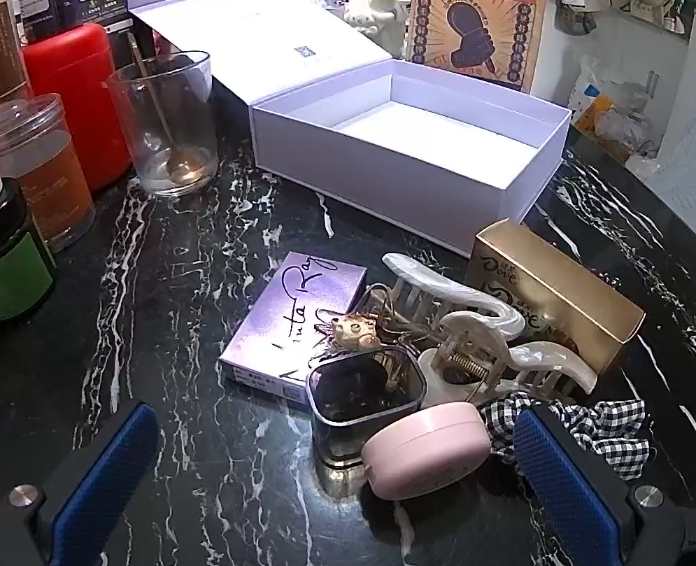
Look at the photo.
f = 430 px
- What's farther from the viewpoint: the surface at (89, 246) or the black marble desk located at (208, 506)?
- the surface at (89, 246)
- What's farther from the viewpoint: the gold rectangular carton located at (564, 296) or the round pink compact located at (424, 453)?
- the gold rectangular carton
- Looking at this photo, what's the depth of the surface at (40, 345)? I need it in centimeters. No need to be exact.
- 22 centimeters
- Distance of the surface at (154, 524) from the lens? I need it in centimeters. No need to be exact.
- 15 centimeters
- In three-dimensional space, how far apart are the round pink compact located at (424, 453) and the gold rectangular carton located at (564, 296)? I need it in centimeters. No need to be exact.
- 11 centimeters
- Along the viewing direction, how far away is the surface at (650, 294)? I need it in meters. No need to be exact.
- 0.26 meters
